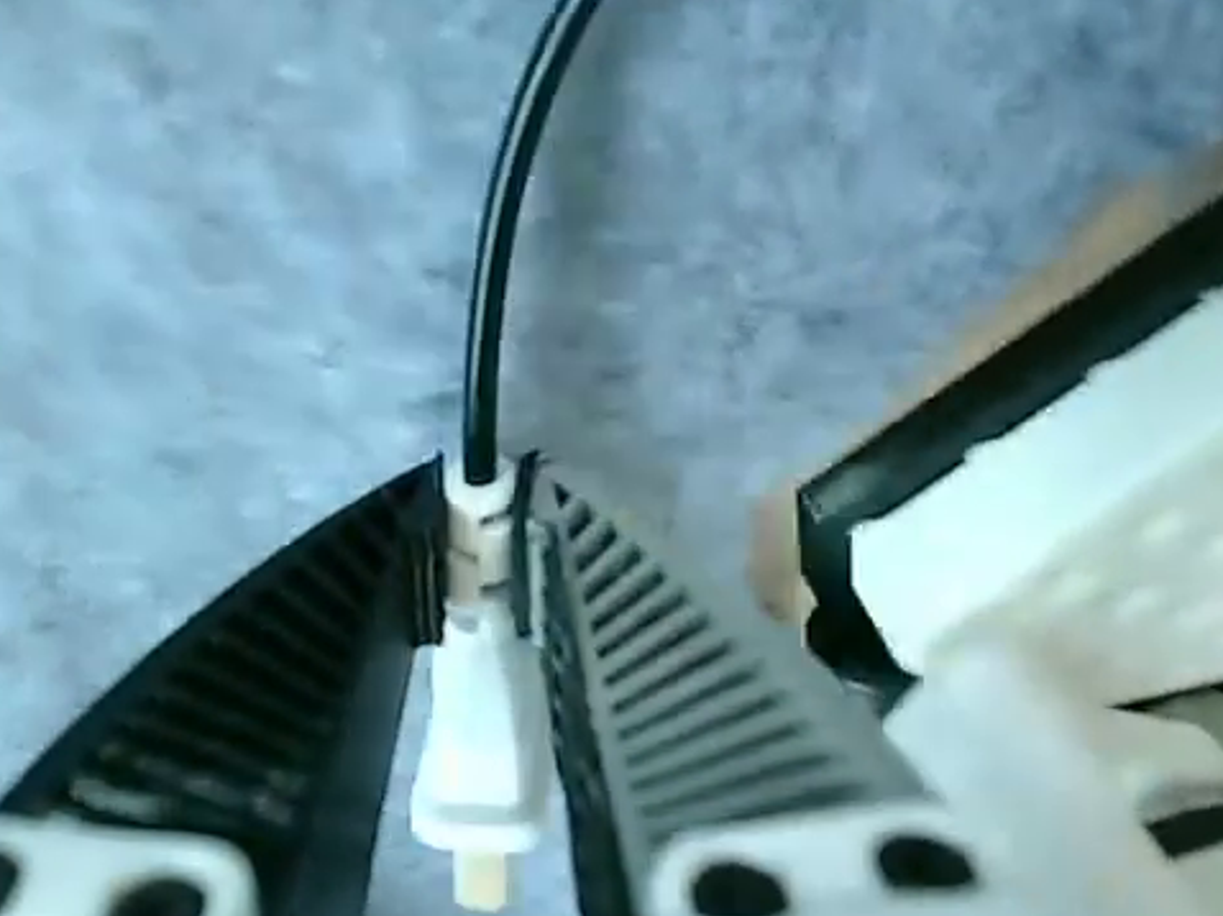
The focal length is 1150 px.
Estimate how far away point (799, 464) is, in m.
0.13
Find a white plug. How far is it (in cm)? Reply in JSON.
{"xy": [482, 786], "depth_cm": 12.6}
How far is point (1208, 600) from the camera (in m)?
0.12
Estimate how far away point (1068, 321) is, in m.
0.12
